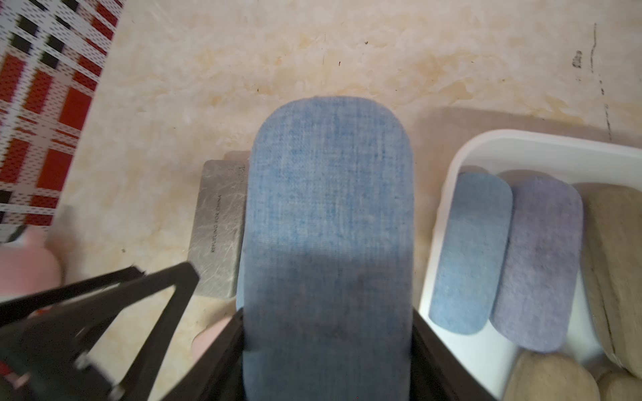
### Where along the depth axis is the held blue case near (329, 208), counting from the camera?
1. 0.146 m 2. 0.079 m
2

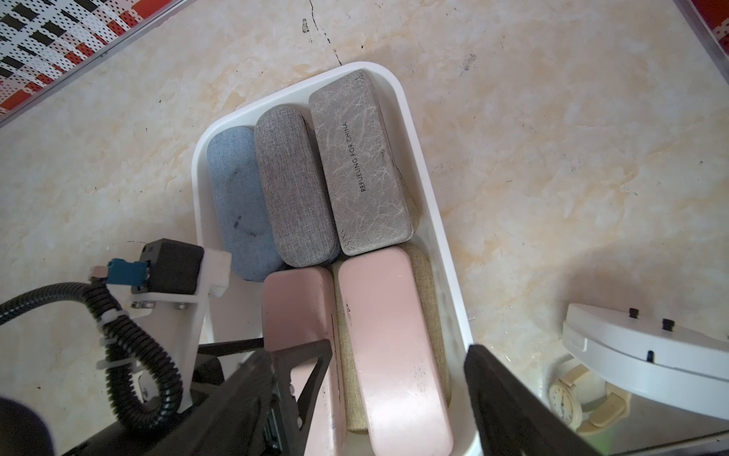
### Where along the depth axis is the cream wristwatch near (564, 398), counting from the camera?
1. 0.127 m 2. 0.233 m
2

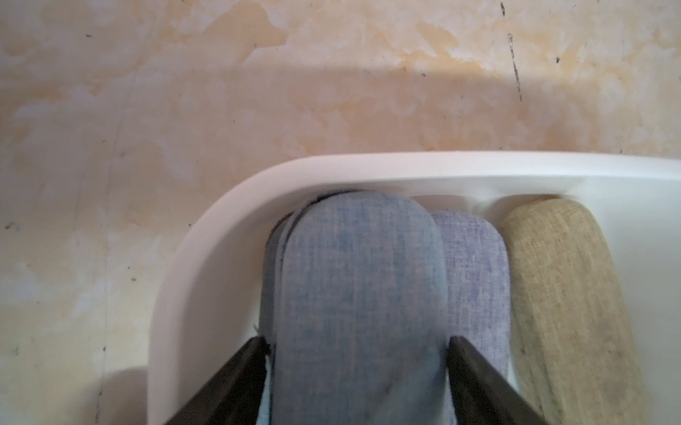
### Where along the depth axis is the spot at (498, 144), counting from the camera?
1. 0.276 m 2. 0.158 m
2

